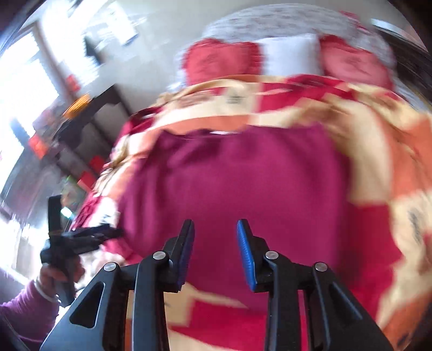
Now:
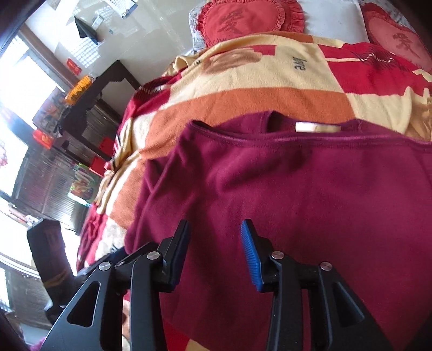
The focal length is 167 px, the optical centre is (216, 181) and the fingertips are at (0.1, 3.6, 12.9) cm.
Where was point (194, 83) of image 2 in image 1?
[170, 114]
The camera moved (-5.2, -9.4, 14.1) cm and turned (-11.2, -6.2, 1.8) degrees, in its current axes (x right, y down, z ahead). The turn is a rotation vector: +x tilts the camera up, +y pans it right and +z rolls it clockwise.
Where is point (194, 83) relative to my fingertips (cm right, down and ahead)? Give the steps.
In image 1: (170, 114)
Lens distortion: too large to triangulate
Depth ≈ 27.4 cm
Right of the camera ≈ -4.1 cm
Down from the camera ≈ -18.5 cm
From the fingertips = (right, down, depth) - fingertips = (-4.1, -18.5, 27.4) - (0.1, 3.6, 12.9) = (-4.2, -22.1, 14.5) cm
Between the fingers? no
